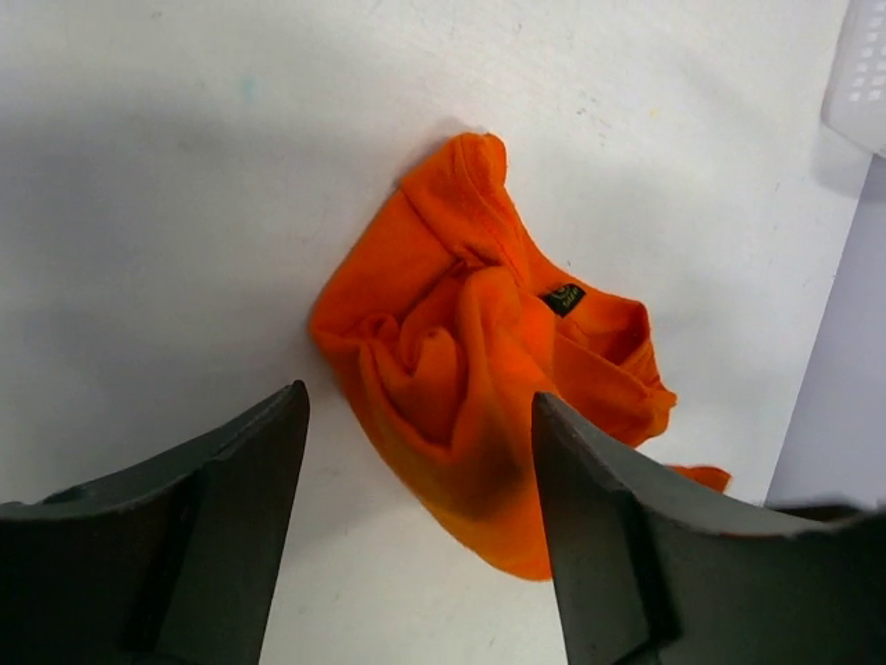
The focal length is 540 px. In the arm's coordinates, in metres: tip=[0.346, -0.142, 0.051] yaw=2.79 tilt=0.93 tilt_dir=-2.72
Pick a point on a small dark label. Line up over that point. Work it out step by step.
Small dark label: at (568, 297)
Going straight down, the gripper lands at: (407, 394)
Error right in the image ≈ 0.098 m
Error up in the image ≈ 0.011 m
Image right, in the arm's axes = (cos(yaw), sin(yaw)) = (cos(2.79), sin(2.79)) = (-0.939, 0.344)
Image up, in the arm's axes = (-sin(yaw), cos(yaw)) = (-0.344, -0.939)
Move = error right × image right + error up × image up = 0.098 × (-0.939, 0.344) + 0.011 × (-0.344, -0.939) = (-0.096, 0.023) m
Goal = tip + move = (0.346, -0.142) + (-0.096, 0.023) = (0.250, -0.119) m
Length of the move = √((-0.096)² + 0.023²) = 0.099 m
Lined up already (within 0.02 m)? 0.099 ≥ 0.02, so no
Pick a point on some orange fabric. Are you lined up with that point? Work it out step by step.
Orange fabric: at (435, 329)
Going straight down, the gripper lands at: (407, 394)
Error right in the image ≈ 0.014 m
Error up in the image ≈ 0.015 m
Image right, in the arm's axes = (cos(yaw), sin(yaw)) = (cos(2.79), sin(2.79)) = (-0.939, 0.344)
Image up, in the arm's axes = (-sin(yaw), cos(yaw)) = (-0.344, -0.939)
Move = error right × image right + error up × image up = 0.014 × (-0.939, 0.344) + 0.015 × (-0.344, -0.939) = (-0.018, -0.009) m
Goal = tip + move = (0.346, -0.142) + (-0.018, -0.009) = (0.328, -0.151) m
Length of the move = √((-0.018)² + (-0.009)²) = 0.02012 m
Lined up (within 0.02 m)? 0.02012 ≥ 0.02, so no
